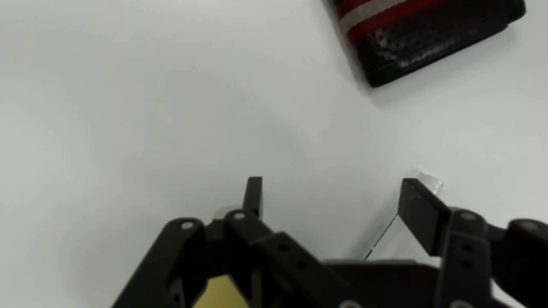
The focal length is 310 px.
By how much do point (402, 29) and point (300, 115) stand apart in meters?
0.086

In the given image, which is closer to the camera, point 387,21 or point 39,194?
point 387,21

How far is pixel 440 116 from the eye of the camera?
0.743 ft

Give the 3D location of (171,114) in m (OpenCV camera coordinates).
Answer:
(-0.078, -0.031, 0.237)

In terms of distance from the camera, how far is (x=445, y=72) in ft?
0.733

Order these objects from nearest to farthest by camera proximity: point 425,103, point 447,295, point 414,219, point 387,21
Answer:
point 447,295 → point 414,219 → point 387,21 → point 425,103

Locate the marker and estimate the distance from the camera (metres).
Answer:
(396,244), 0.236 metres

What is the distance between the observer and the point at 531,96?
0.222 meters

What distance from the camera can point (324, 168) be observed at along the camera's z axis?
23.4cm

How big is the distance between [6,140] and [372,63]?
28.1 centimetres

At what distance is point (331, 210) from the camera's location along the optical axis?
0.237 meters

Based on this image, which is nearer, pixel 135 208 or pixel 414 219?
pixel 414 219

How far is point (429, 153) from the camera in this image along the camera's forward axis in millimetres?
229

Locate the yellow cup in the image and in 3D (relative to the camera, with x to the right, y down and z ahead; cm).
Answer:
[220,295], at (-3.7, 9.3, 21.0)

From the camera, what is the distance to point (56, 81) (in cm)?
23.9

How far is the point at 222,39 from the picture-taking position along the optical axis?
22.9 cm

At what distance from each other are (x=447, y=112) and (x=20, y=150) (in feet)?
1.068

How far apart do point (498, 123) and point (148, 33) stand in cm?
26.1

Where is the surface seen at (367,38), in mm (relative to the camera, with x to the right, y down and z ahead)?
(59, -75, 202)
